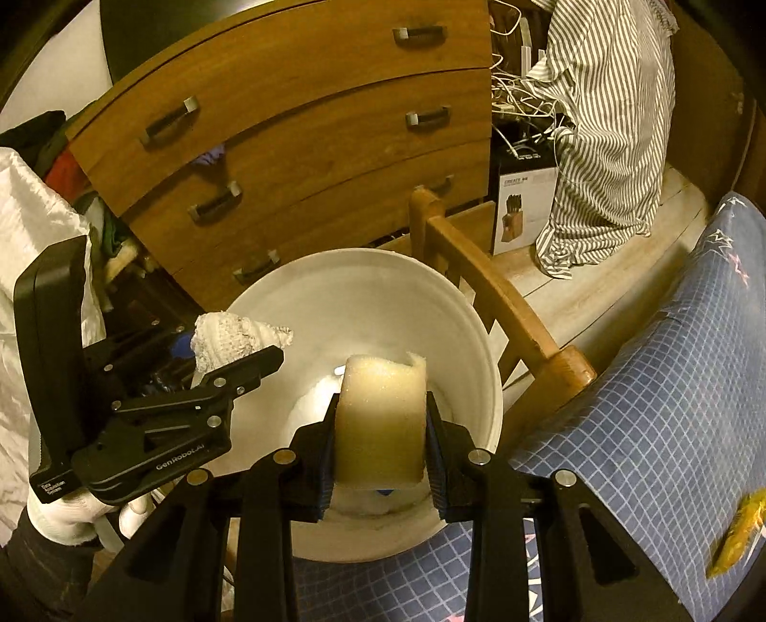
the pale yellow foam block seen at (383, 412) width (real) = 3.2 cm
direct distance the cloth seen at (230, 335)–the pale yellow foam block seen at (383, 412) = 11.1 cm
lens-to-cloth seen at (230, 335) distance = 15.8 cm
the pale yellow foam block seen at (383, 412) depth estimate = 9.9 cm
